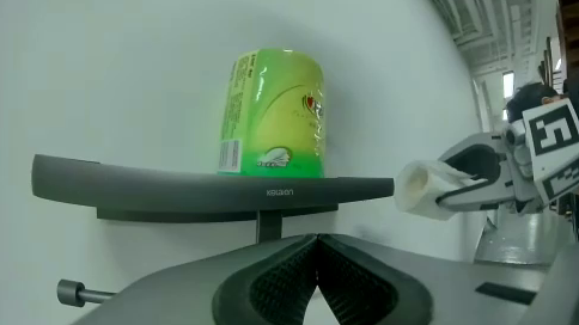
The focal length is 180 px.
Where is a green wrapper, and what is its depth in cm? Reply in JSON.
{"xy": [274, 115], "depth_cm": 12.3}
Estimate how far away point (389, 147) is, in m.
0.356
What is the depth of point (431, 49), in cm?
72.8
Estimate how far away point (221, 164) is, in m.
0.130
